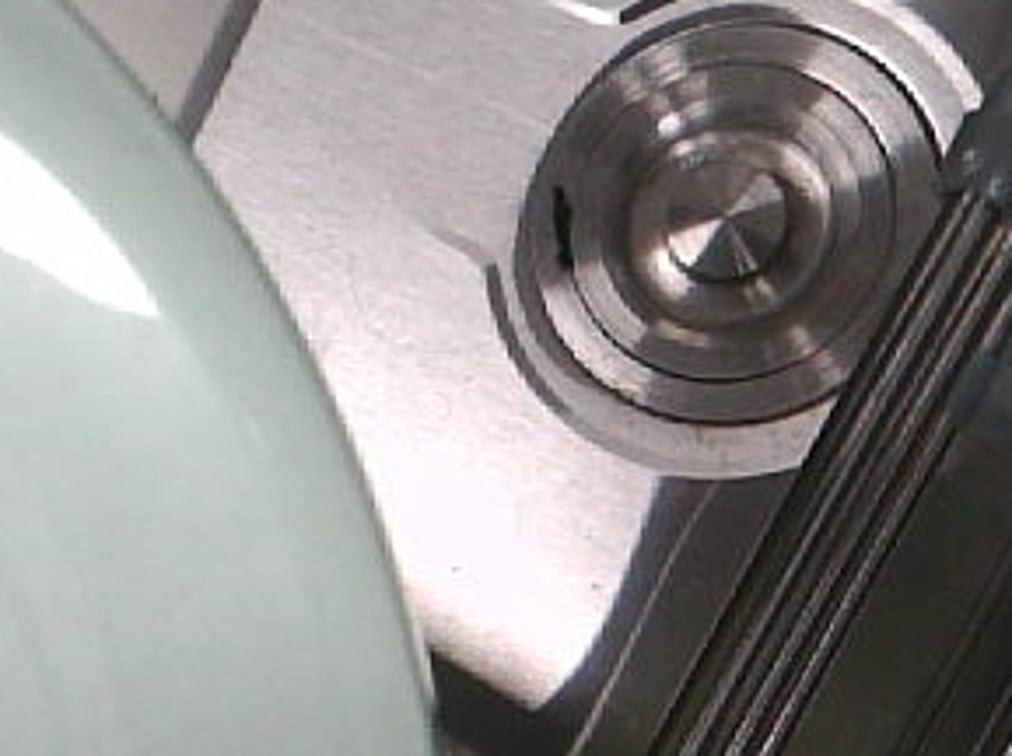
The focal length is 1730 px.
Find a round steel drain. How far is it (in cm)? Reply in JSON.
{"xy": [726, 208], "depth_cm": 46.9}
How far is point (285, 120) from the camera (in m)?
0.52
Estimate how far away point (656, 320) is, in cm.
47.2
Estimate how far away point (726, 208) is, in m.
0.47
